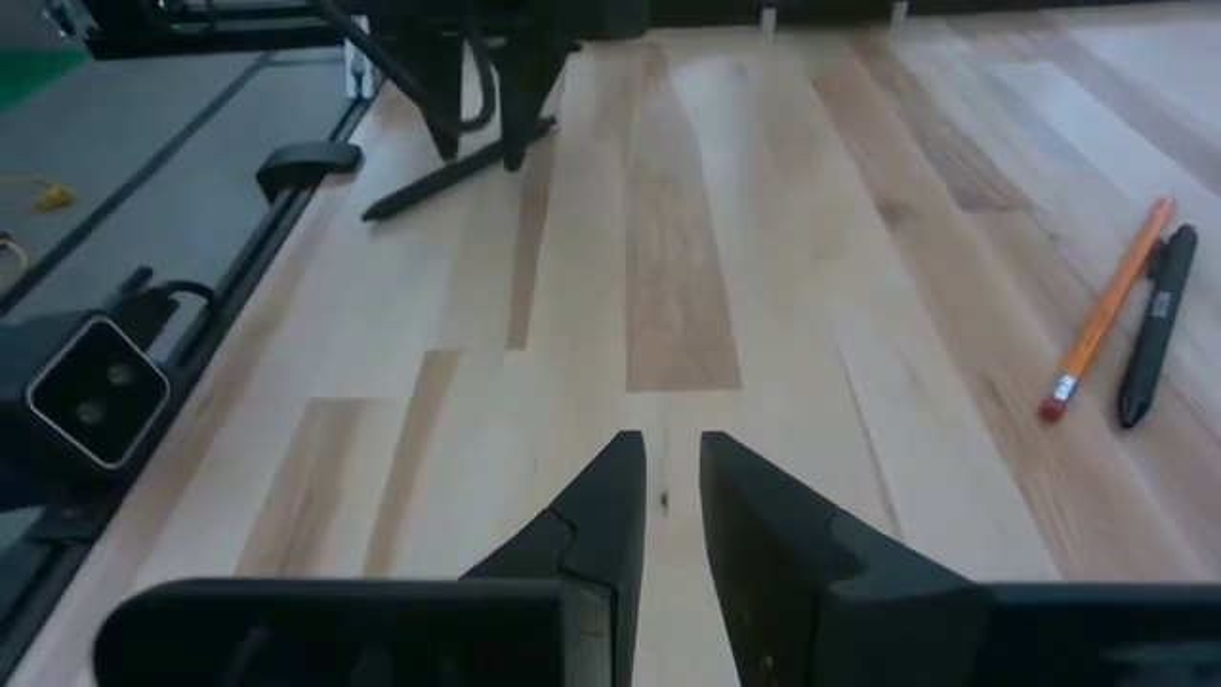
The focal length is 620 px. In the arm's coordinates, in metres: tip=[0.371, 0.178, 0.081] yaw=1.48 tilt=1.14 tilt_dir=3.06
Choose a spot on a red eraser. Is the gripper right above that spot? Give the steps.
Red eraser: at (1054, 407)
Going straight down, the gripper lands at: (662, 651)
Error right in the image ≈ 0.148 m
Error up in the image ≈ 0.080 m
Image right, in the arm's axes = (cos(yaw), sin(yaw)) = (cos(1.48), sin(1.48)) = (0.091, 0.996)
Image up, in the arm's axes = (-sin(yaw), cos(yaw)) = (-0.996, 0.091)
Move = error right × image right + error up × image up = 0.148 × (0.091, 0.996) + 0.080 × (-0.996, 0.091) = (-0.066, 0.155) m
Goal = tip + move = (0.371, 0.178) + (-0.066, 0.155) = (0.305, 0.333) m
Length of the move = √((-0.066)² + 0.155²) = 0.168 m
Lined up (within 0.02 m)? 0.168 ≥ 0.02, so no
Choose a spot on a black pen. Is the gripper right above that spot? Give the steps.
Black pen: at (1172, 260)
Going straight down, the gripper lands at: (662, 651)
Error right in the image ≈ 0.238 m
Error up in the image ≈ 0.159 m
Image right, in the arm's axes = (cos(yaw), sin(yaw)) = (cos(1.48), sin(1.48)) = (0.091, 0.996)
Image up, in the arm's axes = (-sin(yaw), cos(yaw)) = (-0.996, 0.091)
Move = error right × image right + error up × image up = 0.238 × (0.091, 0.996) + 0.159 × (-0.996, 0.091) = (-0.137, 0.252) m
Goal = tip + move = (0.371, 0.178) + (-0.137, 0.252) = (0.234, 0.430) m
Length of the move = √((-0.137)² + 0.252²) = 0.287 m
Lined up (within 0.02 m)? 0.287 ≥ 0.02, so no
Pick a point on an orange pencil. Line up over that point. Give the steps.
Orange pencil: at (1078, 359)
Going straight down, the gripper lands at: (662, 651)
Error right in the image ≈ 0.171 m
Error up in the image ≈ 0.105 m
Image right, in the arm's axes = (cos(yaw), sin(yaw)) = (cos(1.48), sin(1.48)) = (0.091, 0.996)
Image up, in the arm's axes = (-sin(yaw), cos(yaw)) = (-0.996, 0.091)
Move = error right × image right + error up × image up = 0.171 × (0.091, 0.996) + 0.105 × (-0.996, 0.091) = (-0.089, 0.180) m
Goal = tip + move = (0.371, 0.178) + (-0.089, 0.180) = (0.282, 0.358) m
Length of the move = √((-0.089)² + 0.180²) = 0.201 m
Lined up before the move (within 0.02 m)? 0.201 ≥ 0.02, so no
